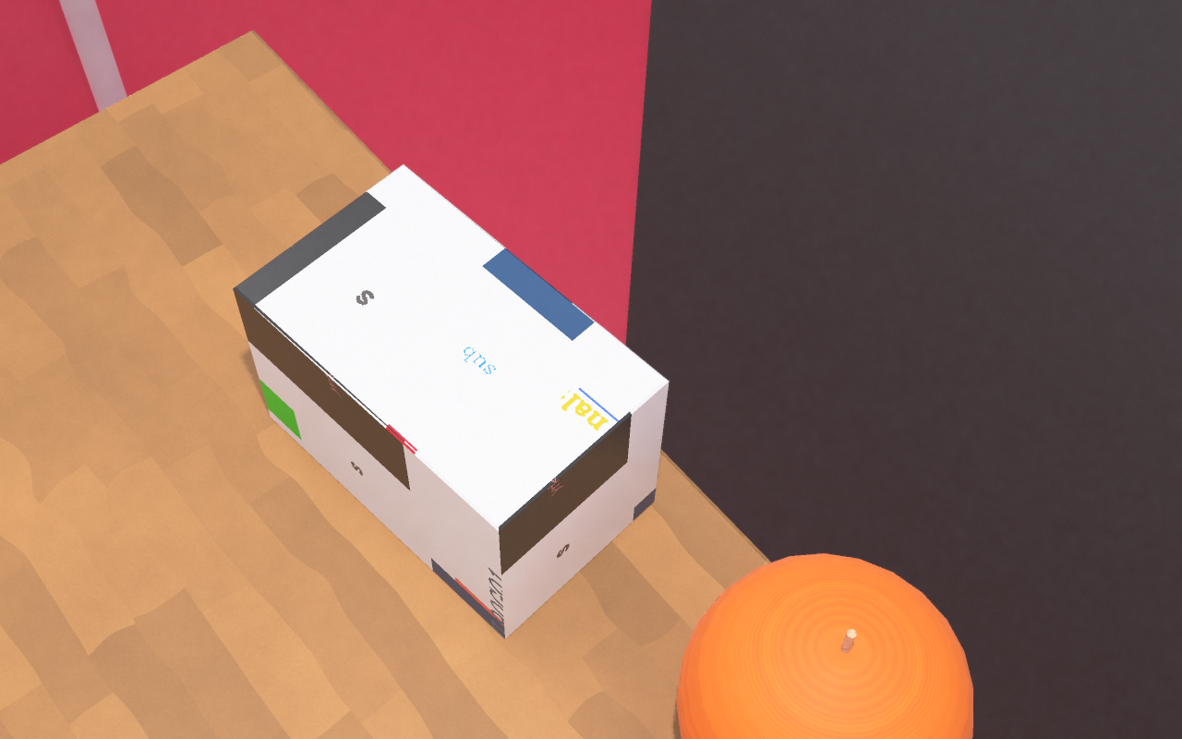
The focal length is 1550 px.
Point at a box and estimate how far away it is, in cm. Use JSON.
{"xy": [455, 394], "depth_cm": 45.0}
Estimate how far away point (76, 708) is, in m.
0.476
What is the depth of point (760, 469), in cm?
105.0
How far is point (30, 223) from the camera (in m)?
0.576
